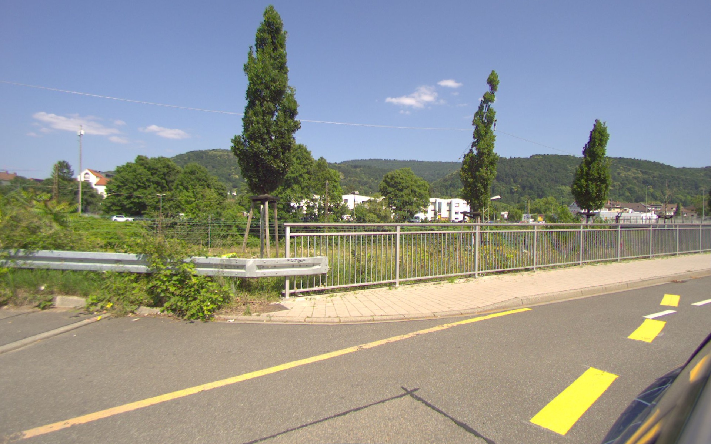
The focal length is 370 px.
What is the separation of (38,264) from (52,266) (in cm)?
29

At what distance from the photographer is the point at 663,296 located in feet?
24.3

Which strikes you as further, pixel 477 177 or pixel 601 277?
pixel 477 177

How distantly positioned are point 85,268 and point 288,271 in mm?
3403

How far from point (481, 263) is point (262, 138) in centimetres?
608

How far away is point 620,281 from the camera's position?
28.5ft

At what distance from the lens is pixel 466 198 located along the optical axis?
489 inches

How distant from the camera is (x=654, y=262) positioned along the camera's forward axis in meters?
12.4

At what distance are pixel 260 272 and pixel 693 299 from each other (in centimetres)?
824

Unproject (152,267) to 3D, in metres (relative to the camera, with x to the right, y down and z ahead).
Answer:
(-3.19, 0.77, 5.91)

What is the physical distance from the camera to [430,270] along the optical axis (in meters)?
8.84

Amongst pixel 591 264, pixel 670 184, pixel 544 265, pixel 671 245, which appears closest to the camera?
pixel 544 265

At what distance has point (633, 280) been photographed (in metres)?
8.80

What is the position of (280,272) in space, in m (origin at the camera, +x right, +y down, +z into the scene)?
(-1.22, 0.92, 6.38)

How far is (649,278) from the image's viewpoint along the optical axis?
915cm

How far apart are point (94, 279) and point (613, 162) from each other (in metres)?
17.8

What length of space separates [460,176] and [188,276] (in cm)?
891

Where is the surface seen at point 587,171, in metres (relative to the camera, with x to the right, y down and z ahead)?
(9.94, -1.87, 15.45)

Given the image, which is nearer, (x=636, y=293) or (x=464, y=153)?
(x=636, y=293)

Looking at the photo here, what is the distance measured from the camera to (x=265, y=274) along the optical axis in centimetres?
625

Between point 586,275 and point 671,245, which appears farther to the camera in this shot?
point 671,245

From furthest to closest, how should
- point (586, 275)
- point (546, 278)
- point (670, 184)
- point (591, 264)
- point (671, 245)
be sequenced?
point (670, 184), point (671, 245), point (591, 264), point (586, 275), point (546, 278)

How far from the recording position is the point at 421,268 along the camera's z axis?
8.71 metres
